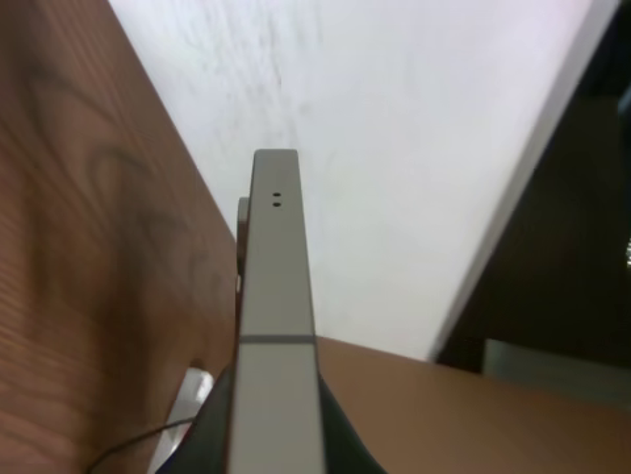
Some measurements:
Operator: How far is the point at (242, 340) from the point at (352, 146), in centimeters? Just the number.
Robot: 38.1
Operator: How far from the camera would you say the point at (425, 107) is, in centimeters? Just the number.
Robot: 37.1
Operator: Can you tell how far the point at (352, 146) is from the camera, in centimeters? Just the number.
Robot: 43.7
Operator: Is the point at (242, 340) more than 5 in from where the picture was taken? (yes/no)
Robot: No
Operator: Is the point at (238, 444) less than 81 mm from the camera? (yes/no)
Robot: Yes
